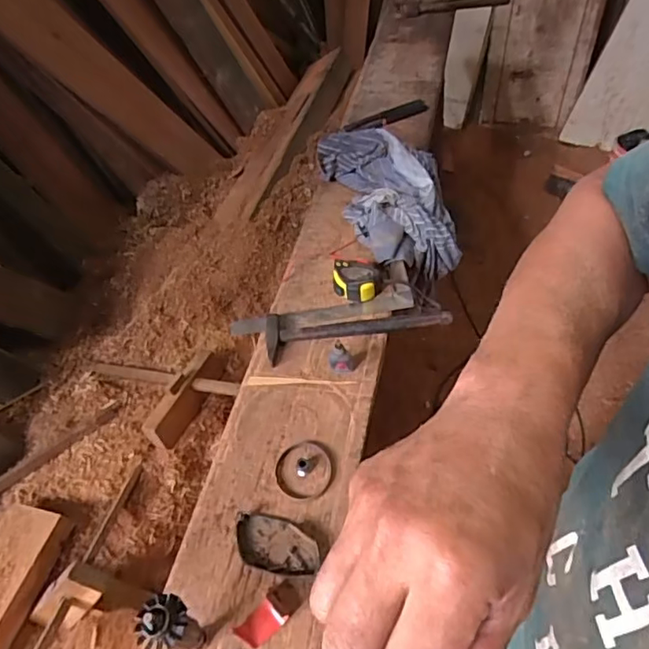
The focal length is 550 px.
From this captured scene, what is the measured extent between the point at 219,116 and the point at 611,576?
1489mm

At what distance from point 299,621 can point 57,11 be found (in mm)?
1258

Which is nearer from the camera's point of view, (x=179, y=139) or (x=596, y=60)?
(x=179, y=139)

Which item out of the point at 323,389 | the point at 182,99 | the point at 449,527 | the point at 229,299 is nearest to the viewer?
the point at 449,527

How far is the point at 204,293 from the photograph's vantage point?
3.787ft

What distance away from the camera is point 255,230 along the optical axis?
1.269m

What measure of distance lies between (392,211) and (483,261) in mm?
968

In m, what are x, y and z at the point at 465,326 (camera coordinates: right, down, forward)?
(0.451, 0.005, 1.728)

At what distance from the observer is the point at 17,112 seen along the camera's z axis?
1257 mm

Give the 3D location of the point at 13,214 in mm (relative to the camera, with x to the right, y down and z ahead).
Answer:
(-719, -260, 1302)

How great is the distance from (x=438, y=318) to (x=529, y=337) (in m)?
0.552

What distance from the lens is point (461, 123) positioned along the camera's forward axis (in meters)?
2.397

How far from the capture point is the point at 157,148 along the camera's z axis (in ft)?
4.667

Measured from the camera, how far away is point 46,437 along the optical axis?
0.980m

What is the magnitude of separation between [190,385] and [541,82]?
6.701ft

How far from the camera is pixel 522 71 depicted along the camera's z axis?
86.45 inches

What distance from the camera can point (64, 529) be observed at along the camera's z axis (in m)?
0.853

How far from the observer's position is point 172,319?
1.123 metres

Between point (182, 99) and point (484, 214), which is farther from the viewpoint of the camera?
point (484, 214)

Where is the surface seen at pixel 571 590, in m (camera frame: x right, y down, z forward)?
(0.158, 0.168, 0.355)

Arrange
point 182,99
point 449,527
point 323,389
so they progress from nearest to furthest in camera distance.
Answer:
point 449,527, point 323,389, point 182,99

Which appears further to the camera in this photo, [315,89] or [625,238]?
[315,89]

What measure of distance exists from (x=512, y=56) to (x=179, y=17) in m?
1.454
